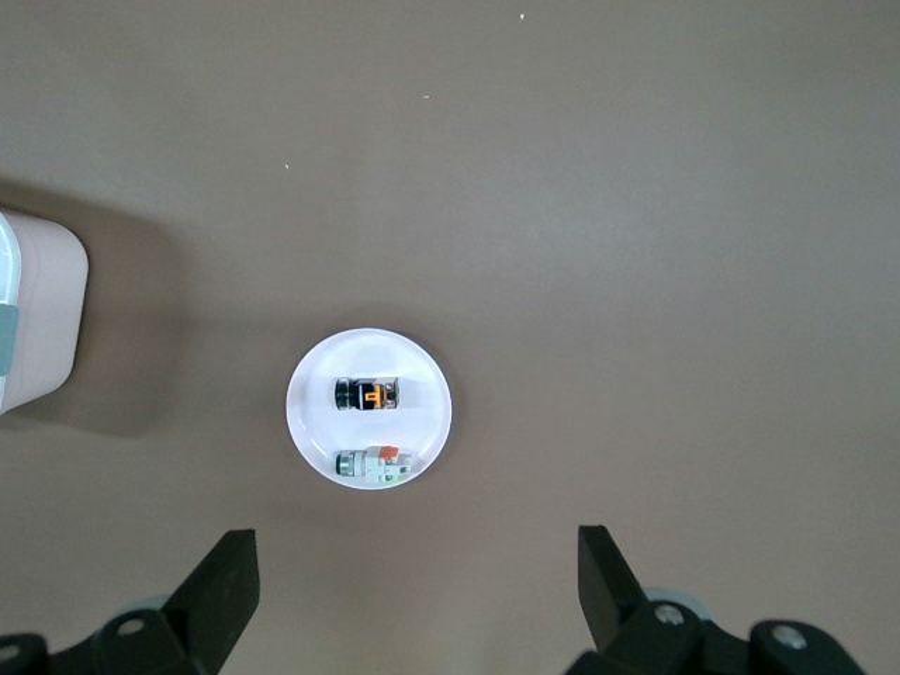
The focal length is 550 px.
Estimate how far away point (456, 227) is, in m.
0.59
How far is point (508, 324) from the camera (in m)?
0.61
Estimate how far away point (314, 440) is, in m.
0.62
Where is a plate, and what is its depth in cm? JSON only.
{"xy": [363, 352], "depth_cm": 60.6}
